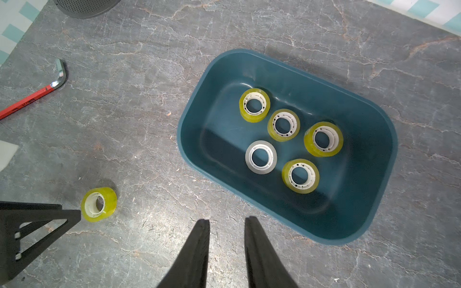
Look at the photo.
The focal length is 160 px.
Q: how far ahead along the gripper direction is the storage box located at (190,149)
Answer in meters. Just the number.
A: 0.137
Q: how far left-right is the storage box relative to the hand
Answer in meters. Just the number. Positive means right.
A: -0.054
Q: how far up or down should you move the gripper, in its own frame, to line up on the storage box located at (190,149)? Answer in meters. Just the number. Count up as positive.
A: -0.025
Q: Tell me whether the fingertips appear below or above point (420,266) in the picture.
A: above
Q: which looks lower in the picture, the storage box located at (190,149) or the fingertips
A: the fingertips
